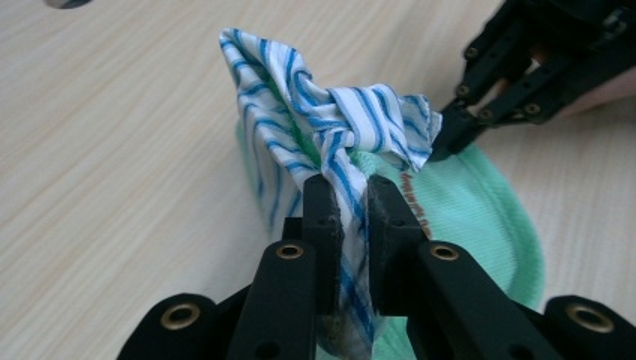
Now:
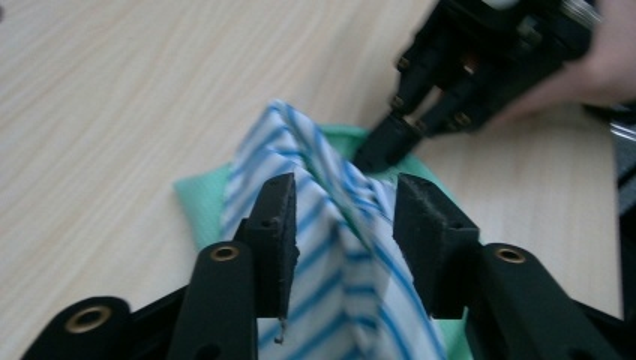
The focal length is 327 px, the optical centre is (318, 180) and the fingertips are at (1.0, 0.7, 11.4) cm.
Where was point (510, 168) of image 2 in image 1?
[571, 160]
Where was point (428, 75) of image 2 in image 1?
[497, 65]
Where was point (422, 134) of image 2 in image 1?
[487, 123]
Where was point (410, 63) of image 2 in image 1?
[478, 52]
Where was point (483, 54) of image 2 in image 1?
[560, 46]
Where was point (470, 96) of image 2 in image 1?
[541, 87]
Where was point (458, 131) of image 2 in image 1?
[525, 121]
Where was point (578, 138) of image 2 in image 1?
out of view
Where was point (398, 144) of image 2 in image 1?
[461, 133]
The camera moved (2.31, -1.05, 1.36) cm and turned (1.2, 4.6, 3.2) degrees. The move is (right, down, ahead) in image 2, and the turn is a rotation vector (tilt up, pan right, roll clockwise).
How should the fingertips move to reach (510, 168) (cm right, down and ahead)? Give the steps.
Same point in image 1: (571, 160)
Lens distortion: small
With the camera's turn undone = (571, 160) rotated by (-1.2, -4.6, -3.2) degrees = (530, 155)
Disparity in x = 530 − 510 = 20 px
Pixels from centre = 530 − 318 = 212 px
Depth = (focal length × move right − pixels from centre × move ahead) / disparity = (327 × 2.31 − 212 × 1.36) / 20 = (755.37 − 288.32) / 20 = 467.05 / 20 = 23.4 cm
Right of the camera ≈ 13.9 cm
Down from the camera ≈ -0.8 cm
From the fingertips = (right, down, depth) − fingertips = (13.9, -0.8, 23.4) − (1.0, 0.7, 11.4) = (12.9, -1.5, 12.0) cm
Is that point where the fingertips would close? no
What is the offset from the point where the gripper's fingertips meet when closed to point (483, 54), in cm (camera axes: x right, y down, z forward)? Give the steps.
Same point in image 1: (560, 46)
Lens distortion: small
With the camera's turn undone = (560, 46) rotated by (-1.2, -4.6, -3.2) degrees = (513, 49)
Disparity in x = 513 − 483 = 30 px
Pixels from centre = 513 − 318 = 195 px
Depth = (focal length × move right − pixels from centre × move ahead) / disparity = (327 × 2.31 − 195 × 1.36) / 30 = (755.37 − 265.2) / 30 = 490.17 / 30 = 16.3 cm
Right of the camera = (x − centre x) × depth / focal length = (483 − 318) × 16.3 / 327 = 8.2 cm
Down from the camera = (y − centre y) × depth / focal length = (54 − 180) × 16.3 / 327 = -6.3 cm
From the fingertips = (right, down, depth) − fingertips = (8.2, -6.3, 16.3) − (1.0, 0.7, 11.4) = (7.2, -7.0, 4.9) cm
Is that point where the fingertips would close? no
